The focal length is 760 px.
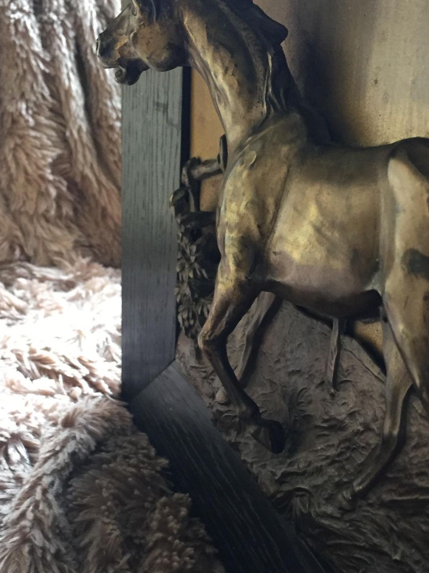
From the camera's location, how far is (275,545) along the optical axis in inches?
17.9

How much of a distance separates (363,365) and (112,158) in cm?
79

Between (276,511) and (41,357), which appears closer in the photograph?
(276,511)

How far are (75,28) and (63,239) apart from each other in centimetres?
28

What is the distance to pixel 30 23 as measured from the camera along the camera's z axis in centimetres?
106

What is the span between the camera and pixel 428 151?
32 centimetres

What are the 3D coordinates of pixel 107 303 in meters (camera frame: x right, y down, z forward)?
(-0.13, 0.02, 0.97)

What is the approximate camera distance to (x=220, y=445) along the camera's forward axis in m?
0.54

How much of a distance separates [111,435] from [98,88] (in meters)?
0.57

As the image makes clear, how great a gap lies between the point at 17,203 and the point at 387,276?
2.74ft

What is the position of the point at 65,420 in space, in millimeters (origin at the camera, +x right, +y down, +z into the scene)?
(-134, 122, 690)

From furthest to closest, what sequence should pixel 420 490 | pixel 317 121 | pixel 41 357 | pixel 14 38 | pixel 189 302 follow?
pixel 14 38, pixel 41 357, pixel 189 302, pixel 317 121, pixel 420 490

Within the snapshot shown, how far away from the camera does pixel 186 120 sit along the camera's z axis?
23.8 inches

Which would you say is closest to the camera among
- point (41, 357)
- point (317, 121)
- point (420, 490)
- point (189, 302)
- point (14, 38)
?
point (420, 490)

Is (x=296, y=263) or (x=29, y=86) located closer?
(x=296, y=263)

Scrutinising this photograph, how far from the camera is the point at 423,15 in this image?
0.34m

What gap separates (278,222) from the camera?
1.31 feet

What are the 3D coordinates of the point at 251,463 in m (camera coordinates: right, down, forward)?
(0.02, 0.11, 0.47)

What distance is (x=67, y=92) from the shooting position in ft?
3.51

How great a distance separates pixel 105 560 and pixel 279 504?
16cm

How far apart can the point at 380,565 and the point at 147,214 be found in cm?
40

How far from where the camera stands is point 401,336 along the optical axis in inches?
12.6

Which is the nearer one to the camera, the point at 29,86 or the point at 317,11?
the point at 317,11
